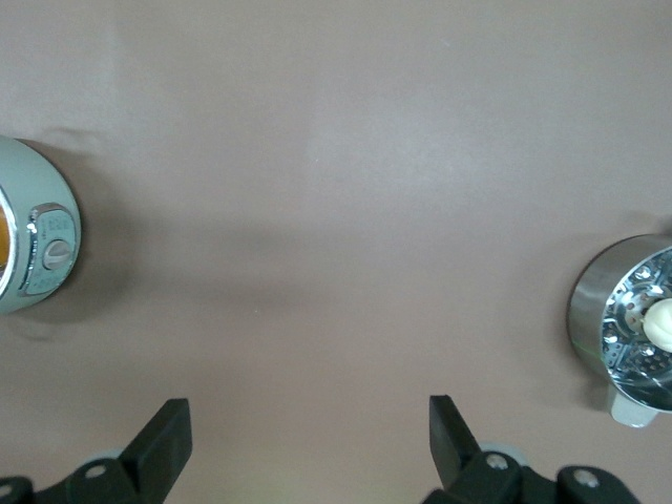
<question>how far is it the spot at [144, 191] to the spot at [512, 318]
(in meters) Digits only.</question>
<answer>0.576</answer>
<question>Along the viewing direction, how far away is the spot at [148, 180]? (in meters) Digits only.</question>
<answer>0.583</answer>
<question>What's the distance from my viewpoint to the spot at [644, 102]? (in meters) Digits only.</question>
<answer>0.553</answer>
<question>How far is the spot at [348, 148] to the spot at [148, 180]? (in meters) Digits only.</question>
<answer>0.290</answer>
<question>How far away does the spot at [348, 148] sit from the point where this was shot? (in meters) Digits only.</question>
<answer>0.571</answer>
